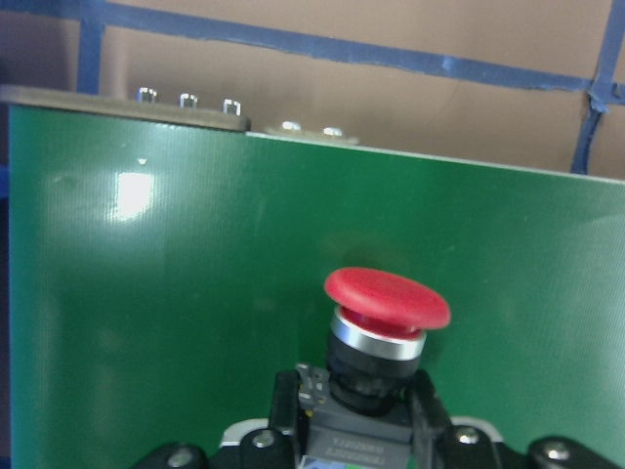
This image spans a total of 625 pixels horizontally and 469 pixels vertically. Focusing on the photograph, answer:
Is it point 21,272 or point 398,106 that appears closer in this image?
point 21,272

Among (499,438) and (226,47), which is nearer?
(499,438)

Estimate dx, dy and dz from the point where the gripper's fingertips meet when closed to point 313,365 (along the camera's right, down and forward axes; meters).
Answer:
(-0.013, -0.010, 0.007)

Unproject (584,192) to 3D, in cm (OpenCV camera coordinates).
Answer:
(9.4, -1.4, 15.9)

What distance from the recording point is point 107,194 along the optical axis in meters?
0.151

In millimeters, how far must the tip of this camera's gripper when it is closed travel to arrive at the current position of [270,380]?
30

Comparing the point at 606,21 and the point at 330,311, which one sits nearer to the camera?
the point at 330,311

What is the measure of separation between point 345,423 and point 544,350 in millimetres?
88

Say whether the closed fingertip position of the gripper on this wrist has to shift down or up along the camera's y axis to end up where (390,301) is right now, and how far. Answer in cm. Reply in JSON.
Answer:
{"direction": "up", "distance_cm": 3.8}

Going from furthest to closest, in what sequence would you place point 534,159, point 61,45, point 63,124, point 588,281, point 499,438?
point 534,159 > point 61,45 > point 588,281 > point 63,124 > point 499,438

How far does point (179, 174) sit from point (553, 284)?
139 millimetres

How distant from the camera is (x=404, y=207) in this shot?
0.513ft

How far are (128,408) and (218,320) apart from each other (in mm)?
47

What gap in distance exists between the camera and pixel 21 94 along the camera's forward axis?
0.465ft

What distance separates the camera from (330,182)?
153mm

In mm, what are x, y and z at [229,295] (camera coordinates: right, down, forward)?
(-31, 22, 160)

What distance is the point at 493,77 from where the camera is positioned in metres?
0.217

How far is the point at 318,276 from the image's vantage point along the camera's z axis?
16.0 centimetres

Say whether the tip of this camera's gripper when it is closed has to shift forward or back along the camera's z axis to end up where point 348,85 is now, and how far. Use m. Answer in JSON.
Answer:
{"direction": "forward", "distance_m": 0.053}

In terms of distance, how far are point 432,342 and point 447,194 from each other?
0.181 ft

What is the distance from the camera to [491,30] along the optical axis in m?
0.212

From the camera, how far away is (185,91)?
210 mm

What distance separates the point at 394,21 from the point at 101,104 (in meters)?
0.136

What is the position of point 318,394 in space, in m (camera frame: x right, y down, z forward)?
(0.001, 0.049, 0.138)

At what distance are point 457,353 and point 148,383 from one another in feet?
0.375

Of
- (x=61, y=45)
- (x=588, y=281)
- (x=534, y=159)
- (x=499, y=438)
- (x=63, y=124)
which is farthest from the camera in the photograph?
(x=534, y=159)

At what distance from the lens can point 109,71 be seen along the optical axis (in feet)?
0.679
